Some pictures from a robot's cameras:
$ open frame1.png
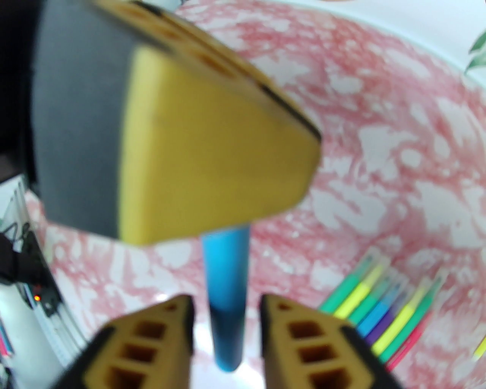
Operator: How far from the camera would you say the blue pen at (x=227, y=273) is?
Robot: 75 mm
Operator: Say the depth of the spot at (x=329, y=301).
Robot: 210 mm
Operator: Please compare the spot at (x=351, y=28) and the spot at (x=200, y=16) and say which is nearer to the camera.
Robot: The spot at (x=351, y=28)
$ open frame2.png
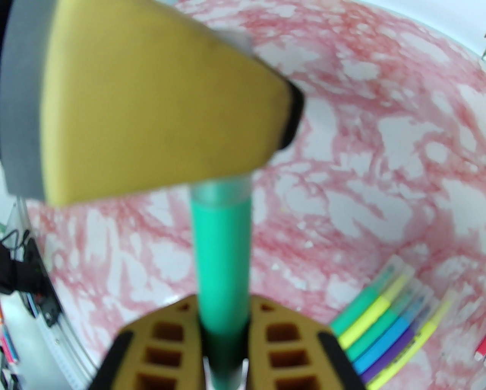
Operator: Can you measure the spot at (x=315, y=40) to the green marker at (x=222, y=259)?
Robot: 345 mm
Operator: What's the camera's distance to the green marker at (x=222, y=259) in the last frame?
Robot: 56 mm
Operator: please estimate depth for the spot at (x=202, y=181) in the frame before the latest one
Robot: 41 mm
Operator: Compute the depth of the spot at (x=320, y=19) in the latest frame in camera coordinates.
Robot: 307 mm
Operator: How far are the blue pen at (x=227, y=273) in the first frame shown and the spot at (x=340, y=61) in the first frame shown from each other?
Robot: 363 mm
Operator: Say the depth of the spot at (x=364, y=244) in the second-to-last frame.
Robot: 227 mm
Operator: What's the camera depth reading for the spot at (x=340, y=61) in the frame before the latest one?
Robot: 317 mm
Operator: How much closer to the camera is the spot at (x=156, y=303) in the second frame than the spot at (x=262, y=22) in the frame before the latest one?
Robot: 152 mm
